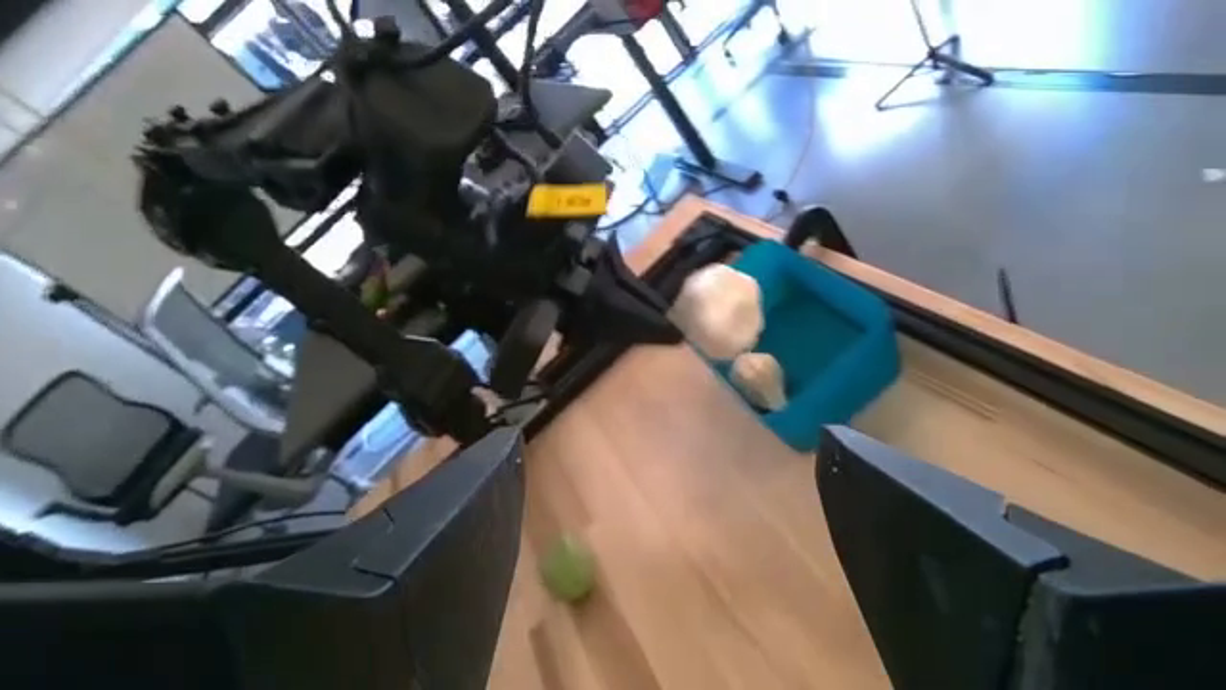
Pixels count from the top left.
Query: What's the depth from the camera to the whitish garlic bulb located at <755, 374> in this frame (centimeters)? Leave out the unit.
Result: 51.9
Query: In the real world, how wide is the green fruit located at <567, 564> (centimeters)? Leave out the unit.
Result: 4.8
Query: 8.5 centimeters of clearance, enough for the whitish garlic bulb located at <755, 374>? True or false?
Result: true
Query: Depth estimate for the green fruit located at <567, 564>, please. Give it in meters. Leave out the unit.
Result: 0.519
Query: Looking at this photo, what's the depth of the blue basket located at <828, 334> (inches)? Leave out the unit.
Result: 21.7
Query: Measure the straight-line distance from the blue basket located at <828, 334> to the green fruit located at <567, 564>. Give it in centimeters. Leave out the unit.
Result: 30.0
